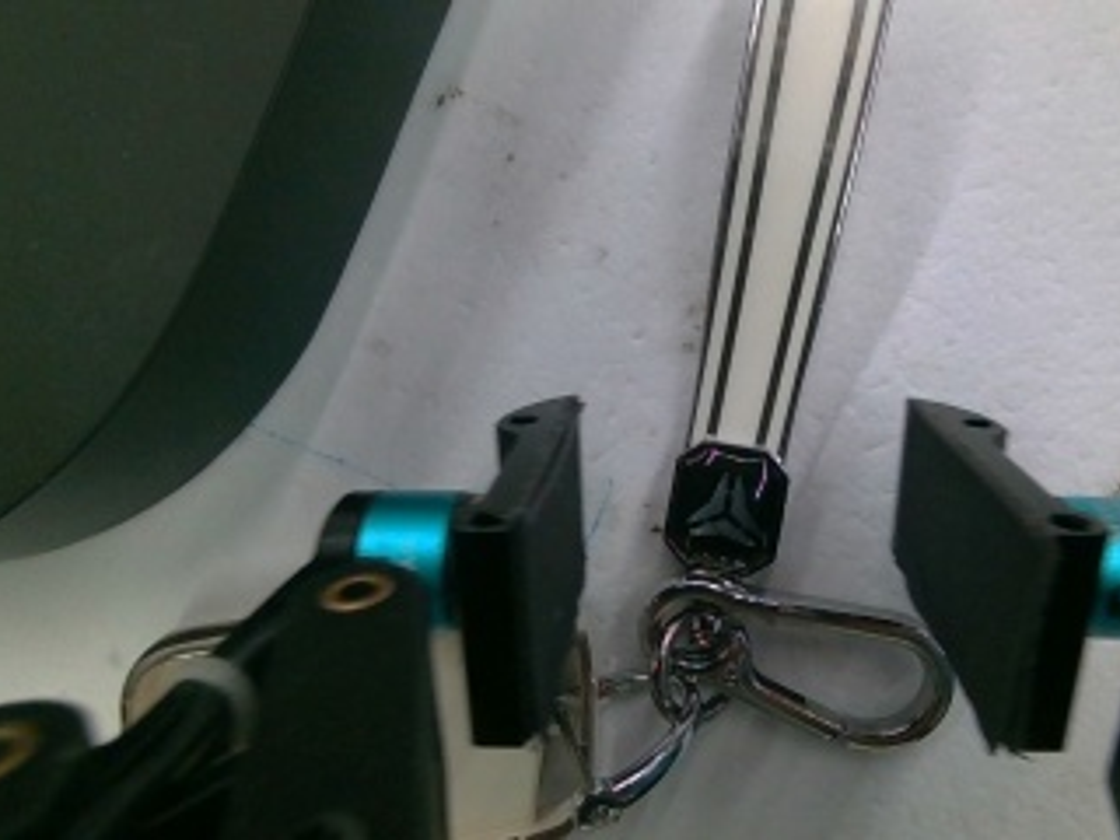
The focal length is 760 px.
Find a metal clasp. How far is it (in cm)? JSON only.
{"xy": [698, 638], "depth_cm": 10.7}
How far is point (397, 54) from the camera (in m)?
0.110
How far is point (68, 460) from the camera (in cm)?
9.3
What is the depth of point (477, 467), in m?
0.116
